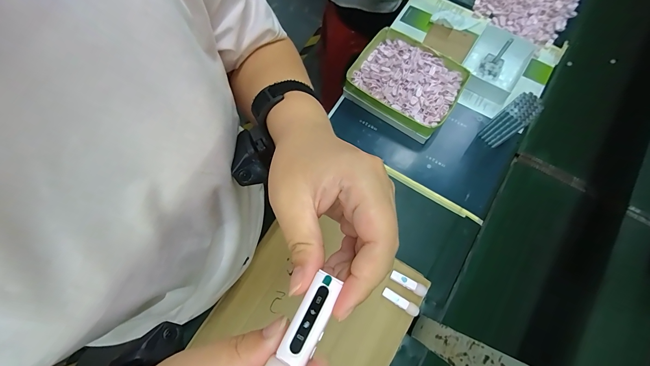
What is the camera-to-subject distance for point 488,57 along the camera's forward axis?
692mm

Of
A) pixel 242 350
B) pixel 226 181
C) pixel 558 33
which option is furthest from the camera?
pixel 558 33

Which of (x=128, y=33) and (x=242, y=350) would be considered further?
(x=128, y=33)

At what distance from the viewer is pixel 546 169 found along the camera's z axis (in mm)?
643

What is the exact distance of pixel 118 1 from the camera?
155 mm

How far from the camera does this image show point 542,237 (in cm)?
62.9

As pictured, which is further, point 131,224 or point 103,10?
point 131,224

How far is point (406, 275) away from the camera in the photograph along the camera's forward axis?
1.669 ft

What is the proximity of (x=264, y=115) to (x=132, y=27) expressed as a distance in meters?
0.107

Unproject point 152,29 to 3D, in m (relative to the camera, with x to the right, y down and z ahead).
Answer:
(-0.101, -0.091, 0.171)

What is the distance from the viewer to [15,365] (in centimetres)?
17.4

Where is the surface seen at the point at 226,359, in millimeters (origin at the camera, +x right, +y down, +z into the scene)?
(-47, 85, 139)

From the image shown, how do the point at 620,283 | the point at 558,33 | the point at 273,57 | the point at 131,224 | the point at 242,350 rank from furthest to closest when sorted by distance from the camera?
the point at 558,33, the point at 620,283, the point at 273,57, the point at 131,224, the point at 242,350

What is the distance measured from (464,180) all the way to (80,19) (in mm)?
655

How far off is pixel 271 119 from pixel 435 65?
538 mm

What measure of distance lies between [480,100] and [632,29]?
588 millimetres

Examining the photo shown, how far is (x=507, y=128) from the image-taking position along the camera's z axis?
579 mm

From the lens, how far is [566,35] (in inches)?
28.78

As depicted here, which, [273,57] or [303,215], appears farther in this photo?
[273,57]

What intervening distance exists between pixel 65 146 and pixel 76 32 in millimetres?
59

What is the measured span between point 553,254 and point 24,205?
809 mm

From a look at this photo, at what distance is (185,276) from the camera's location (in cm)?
25.4

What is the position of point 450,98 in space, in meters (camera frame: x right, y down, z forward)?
(0.275, -0.186, 0.635)
